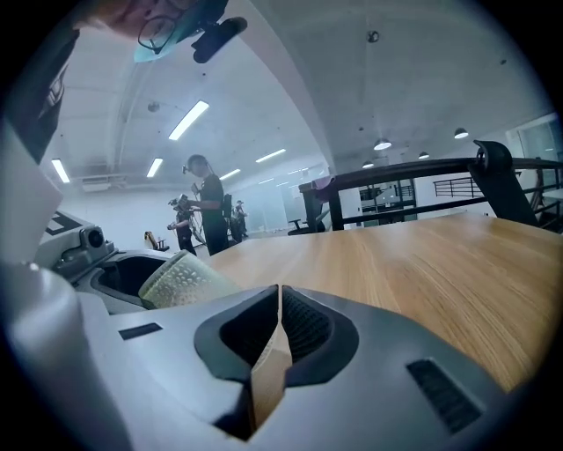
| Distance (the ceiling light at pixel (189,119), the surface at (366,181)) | 9 feet |
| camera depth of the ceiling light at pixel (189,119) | 6 feet |
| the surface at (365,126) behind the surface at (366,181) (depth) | 8 feet |
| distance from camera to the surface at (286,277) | 1 foot |
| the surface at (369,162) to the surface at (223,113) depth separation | 7 feet |
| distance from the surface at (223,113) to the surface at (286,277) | 13 feet |
